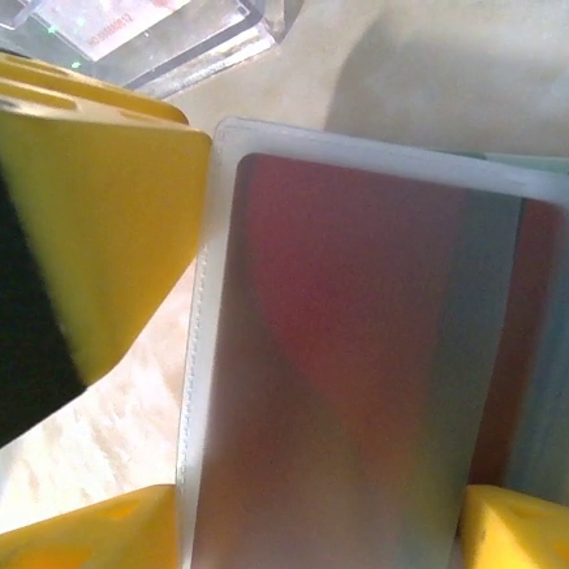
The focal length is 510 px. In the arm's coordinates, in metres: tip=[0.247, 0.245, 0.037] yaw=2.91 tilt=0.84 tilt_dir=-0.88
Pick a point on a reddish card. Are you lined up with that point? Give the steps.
Reddish card: pixel (348, 366)
Where the gripper would land, going straight down: (325, 511)
Offset right in the picture ≈ 0.010 m
Offset up in the picture ≈ 0.027 m
Picture right, in the arm's axes = (cos(yaw), sin(yaw)) = (cos(2.91), sin(2.91)) = (-0.973, 0.230)
Picture up, in the arm's axes = (-sin(yaw), cos(yaw)) = (-0.230, -0.973)
Move = offset right * picture right + offset up * picture up = 0.010 * (-0.973, 0.230) + 0.027 * (-0.230, -0.973) = (-0.016, -0.024) m
Target = tip + move = (0.247, 0.245) + (-0.016, -0.024) = (0.231, 0.221) m
Length of the move = sqrt((-0.016)^2 + (-0.024)^2) = 0.029 m
Lined up (within 0.02 m)? 0.029 >= 0.02, so no
